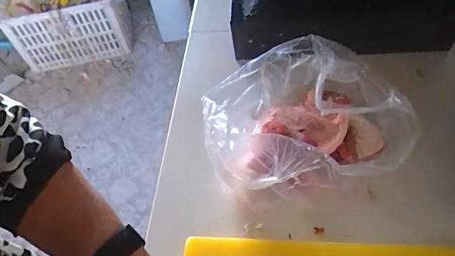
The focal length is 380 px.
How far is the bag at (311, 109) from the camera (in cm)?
48.6
